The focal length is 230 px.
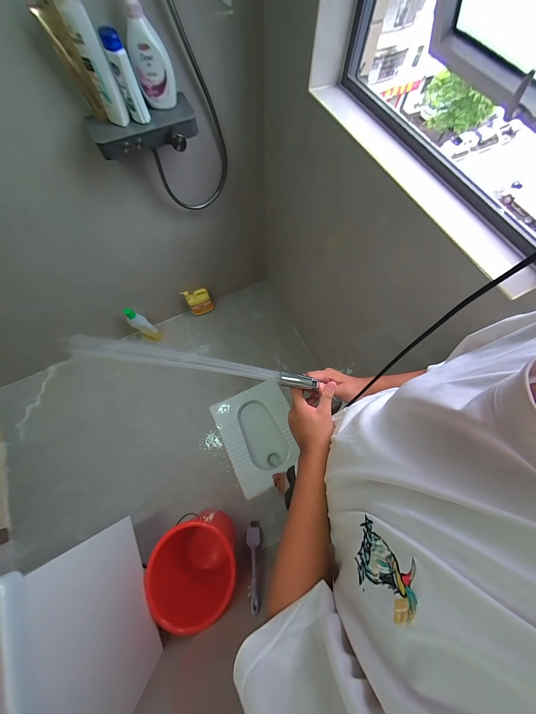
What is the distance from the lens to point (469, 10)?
0.573 metres

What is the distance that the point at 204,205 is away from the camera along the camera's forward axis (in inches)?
39.59

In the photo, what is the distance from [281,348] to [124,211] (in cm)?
109.8

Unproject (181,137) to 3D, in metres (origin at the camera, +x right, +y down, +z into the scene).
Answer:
(-0.251, -0.638, 0.664)

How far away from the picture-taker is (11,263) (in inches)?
35.90

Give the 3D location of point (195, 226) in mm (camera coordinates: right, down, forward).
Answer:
(-351, -627, 1100)

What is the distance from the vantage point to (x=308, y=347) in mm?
1626

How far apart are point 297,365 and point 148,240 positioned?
1130mm

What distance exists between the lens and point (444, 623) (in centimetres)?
11.2

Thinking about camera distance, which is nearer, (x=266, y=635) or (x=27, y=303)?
(x=266, y=635)

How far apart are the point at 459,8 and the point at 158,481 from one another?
2060mm

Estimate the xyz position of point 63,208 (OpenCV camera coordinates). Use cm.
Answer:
(-74.3, -54.1, 82.9)

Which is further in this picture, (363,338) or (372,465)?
(363,338)

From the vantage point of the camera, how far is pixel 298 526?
326mm

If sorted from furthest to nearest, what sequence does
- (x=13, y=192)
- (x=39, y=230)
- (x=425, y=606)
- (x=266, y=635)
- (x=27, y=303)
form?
1. (x=27, y=303)
2. (x=39, y=230)
3. (x=13, y=192)
4. (x=266, y=635)
5. (x=425, y=606)

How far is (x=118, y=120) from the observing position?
2.110ft

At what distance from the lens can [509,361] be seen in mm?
208

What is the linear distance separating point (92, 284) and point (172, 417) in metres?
0.826

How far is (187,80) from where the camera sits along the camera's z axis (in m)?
0.680

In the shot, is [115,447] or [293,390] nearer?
[293,390]

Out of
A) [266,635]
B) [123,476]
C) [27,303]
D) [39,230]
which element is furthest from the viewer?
[123,476]

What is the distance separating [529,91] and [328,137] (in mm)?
825

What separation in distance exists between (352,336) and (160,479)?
1.490m
